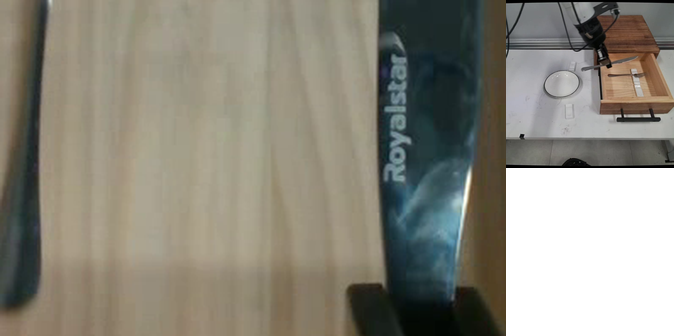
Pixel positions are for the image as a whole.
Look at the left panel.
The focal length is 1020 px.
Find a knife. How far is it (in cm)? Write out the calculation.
Pixel: (429, 58)
Edges: (379, 31), (481, 31)
Span in pixels = 481 − 379 = 102 px
Real span ≈ 1.7 cm
Depth = focal length × real span ÷ span in pixels = 1020 × 1.7 ÷ 102 = 17.0 cm
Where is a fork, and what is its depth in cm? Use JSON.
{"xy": [39, 25], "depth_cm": 41.0}
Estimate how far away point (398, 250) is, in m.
0.173
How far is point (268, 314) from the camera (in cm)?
39.7
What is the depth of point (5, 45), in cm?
41.5
